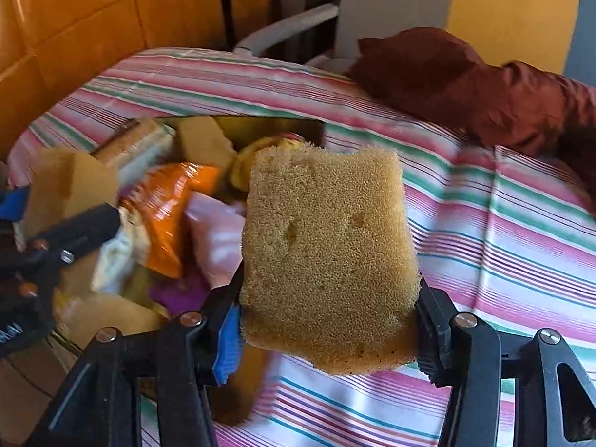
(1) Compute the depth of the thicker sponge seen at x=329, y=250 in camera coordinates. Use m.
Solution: 0.092 m
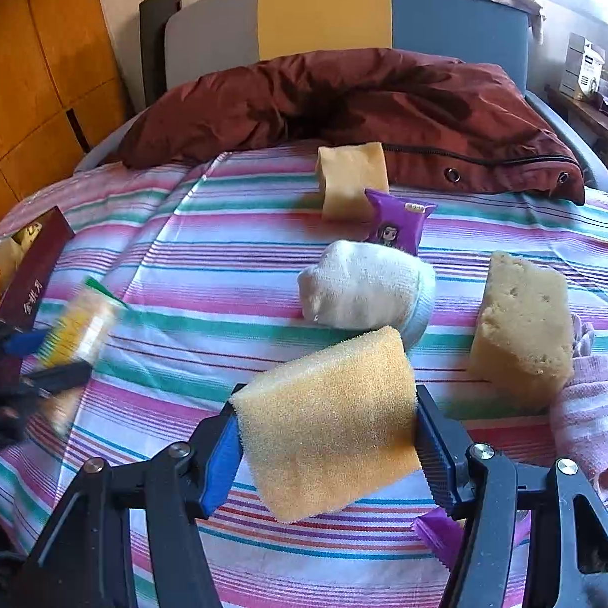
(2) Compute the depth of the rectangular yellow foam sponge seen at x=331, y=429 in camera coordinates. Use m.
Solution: 0.099 m
